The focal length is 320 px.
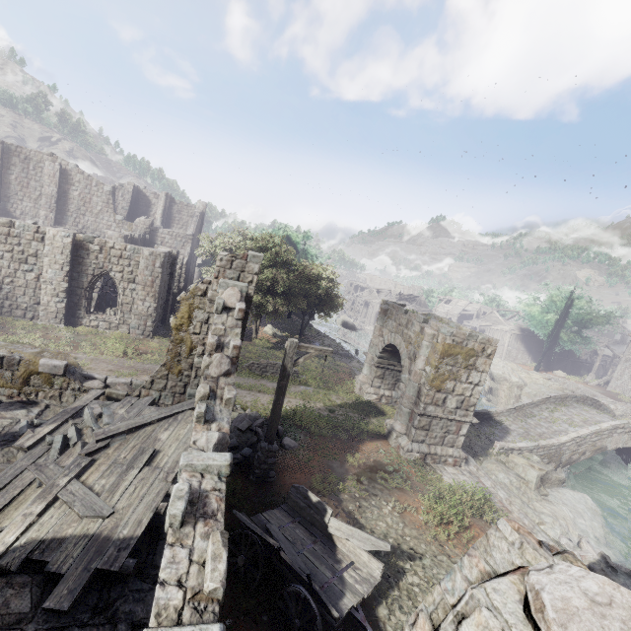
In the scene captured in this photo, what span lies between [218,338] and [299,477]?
20.2 feet

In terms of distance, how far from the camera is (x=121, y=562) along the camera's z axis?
17.1 ft

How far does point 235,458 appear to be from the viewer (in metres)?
10.7

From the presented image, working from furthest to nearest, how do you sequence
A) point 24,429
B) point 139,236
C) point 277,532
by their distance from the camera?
point 139,236, point 24,429, point 277,532

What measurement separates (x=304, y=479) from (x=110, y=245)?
711 inches

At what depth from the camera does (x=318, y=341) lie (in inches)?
1396

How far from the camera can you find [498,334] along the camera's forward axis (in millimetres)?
54094

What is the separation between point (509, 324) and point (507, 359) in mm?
5784

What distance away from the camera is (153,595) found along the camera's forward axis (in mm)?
5262

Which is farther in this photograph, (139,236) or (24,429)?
(139,236)

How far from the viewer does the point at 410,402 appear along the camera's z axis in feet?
46.6

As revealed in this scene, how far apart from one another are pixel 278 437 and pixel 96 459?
7082mm

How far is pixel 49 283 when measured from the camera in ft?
61.9

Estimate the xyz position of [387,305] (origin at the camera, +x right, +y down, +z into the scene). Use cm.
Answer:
(446, -64, 1942)

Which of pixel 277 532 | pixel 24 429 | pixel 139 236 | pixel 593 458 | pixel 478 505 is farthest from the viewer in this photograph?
pixel 139 236

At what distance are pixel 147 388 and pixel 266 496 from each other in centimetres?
504

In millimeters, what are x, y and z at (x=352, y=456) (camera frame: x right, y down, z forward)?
(1476, 5648, 12594)

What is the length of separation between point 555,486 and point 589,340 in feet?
119

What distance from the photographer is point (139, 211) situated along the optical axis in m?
44.8

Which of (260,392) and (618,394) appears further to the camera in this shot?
(618,394)

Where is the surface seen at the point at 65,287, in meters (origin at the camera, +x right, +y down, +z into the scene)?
(-15.13, -1.70, 19.09)

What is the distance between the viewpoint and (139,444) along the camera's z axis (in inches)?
299

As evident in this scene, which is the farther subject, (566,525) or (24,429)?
(566,525)
